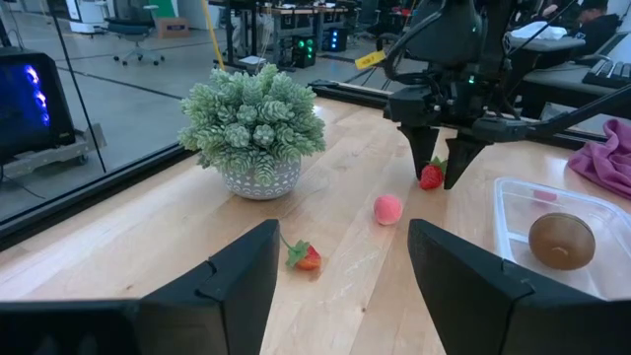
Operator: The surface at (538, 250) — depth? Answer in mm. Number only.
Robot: 301
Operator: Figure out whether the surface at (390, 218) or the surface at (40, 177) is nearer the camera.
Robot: surface at (390, 218)
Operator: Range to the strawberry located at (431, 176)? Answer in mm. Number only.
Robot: 420
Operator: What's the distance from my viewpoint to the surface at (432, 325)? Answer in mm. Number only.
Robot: 243
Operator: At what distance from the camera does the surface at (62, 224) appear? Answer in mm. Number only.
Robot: 311
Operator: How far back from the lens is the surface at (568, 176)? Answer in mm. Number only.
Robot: 489
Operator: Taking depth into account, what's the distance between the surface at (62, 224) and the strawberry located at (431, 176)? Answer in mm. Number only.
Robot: 418
